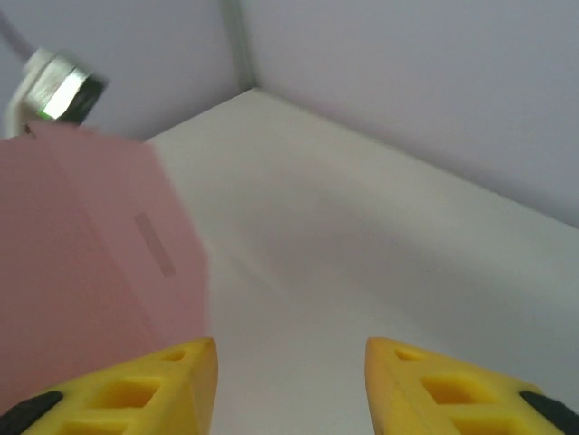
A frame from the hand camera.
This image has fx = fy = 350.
Calculate the distance from the spot at (189, 210) to the spot at (422, 412). Report lengths in inches. Answer in a sentence. -> Between the spot at (189, 210) and the spot at (422, 412), the distance is 20.9 in.
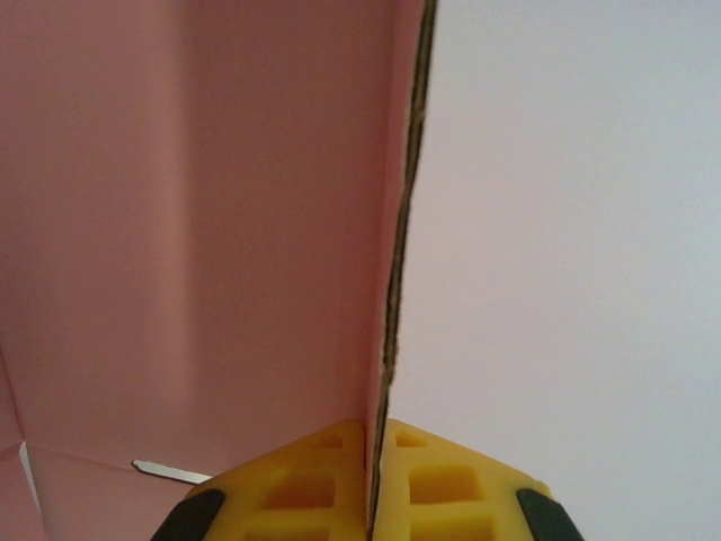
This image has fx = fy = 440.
Calculate the distance from the spot at (344, 505) to the spot at (409, 440). Report lengths in inches. Answer in a sentence. -> Between the spot at (344, 505) and the spot at (409, 440), the distance is 0.9 in.
